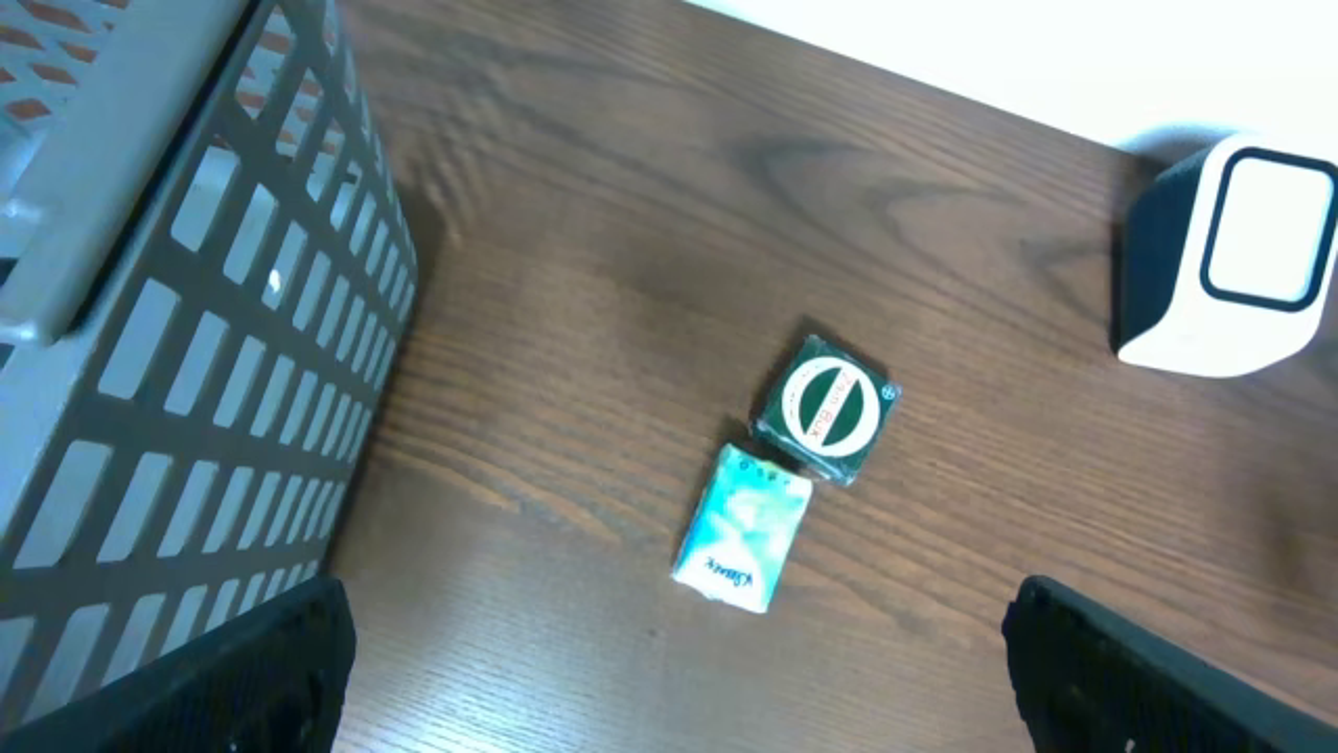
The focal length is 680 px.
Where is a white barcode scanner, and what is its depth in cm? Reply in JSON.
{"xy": [1228, 226], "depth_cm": 37.0}
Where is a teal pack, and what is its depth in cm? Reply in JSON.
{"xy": [755, 498], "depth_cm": 35.5}
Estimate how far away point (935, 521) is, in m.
0.396
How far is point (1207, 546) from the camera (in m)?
0.410
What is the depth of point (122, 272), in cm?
12.7
